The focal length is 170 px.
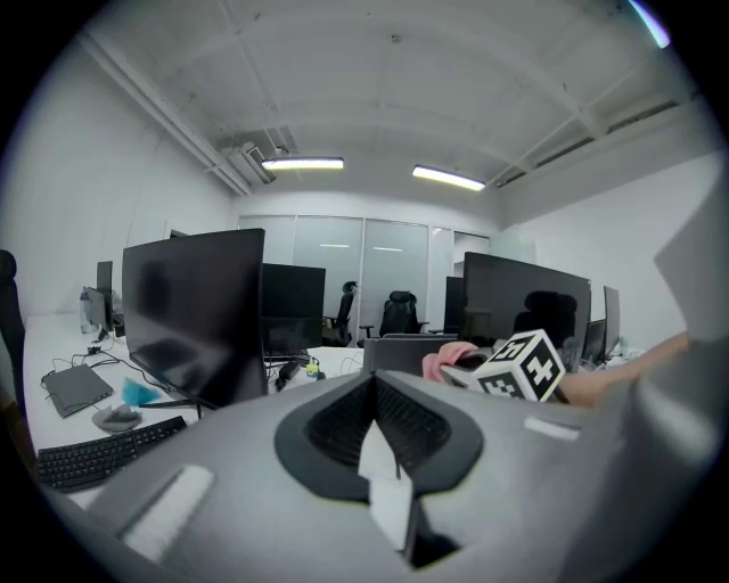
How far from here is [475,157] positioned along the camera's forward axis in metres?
2.372

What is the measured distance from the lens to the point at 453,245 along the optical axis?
9.629 ft

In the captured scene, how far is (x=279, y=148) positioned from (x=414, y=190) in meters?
2.311

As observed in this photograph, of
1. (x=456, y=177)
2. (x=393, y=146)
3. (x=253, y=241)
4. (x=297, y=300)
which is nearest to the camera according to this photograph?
(x=253, y=241)

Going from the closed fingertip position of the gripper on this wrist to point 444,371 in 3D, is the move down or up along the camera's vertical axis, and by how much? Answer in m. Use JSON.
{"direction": "down", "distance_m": 0.097}

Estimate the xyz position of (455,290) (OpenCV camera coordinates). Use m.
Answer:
(0.412, 0.008, 0.750)

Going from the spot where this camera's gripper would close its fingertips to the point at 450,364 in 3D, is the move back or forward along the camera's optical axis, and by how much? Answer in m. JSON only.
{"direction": "forward", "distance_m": 0.176}

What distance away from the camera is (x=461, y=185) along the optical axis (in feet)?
7.184

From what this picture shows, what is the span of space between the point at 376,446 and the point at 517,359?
39.2cm

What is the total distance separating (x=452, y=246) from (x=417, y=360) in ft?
9.985

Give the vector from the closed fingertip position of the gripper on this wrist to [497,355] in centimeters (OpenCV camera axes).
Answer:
(16.2, 3.4, 7.4)

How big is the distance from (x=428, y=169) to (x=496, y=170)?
1.948 m

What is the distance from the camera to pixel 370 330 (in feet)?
9.210

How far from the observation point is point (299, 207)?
8.961 ft

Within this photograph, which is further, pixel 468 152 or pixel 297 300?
pixel 468 152

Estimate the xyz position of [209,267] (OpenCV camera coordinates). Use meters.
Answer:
(-0.276, -0.039, 0.236)

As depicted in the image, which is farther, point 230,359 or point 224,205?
point 224,205

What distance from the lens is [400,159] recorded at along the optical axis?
280.8cm

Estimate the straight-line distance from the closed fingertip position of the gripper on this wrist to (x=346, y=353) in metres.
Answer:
0.930

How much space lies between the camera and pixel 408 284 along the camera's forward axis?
285.4cm

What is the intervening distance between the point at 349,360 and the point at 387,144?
3.355m

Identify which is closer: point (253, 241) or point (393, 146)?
point (253, 241)

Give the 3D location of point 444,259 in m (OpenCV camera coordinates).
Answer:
(1.404, -0.547, 2.915)

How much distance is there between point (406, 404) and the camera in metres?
0.084

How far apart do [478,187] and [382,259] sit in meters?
1.955

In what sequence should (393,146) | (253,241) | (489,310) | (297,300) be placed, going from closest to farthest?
(253,241) < (489,310) < (297,300) < (393,146)

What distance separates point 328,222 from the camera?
276.6cm
